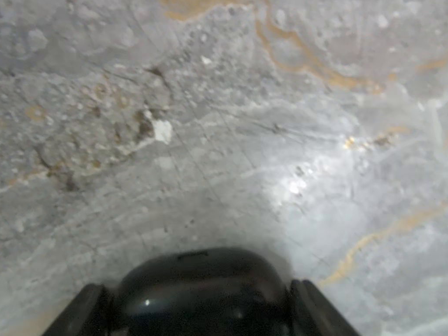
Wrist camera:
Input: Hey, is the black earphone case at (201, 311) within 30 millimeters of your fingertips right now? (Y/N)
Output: Y
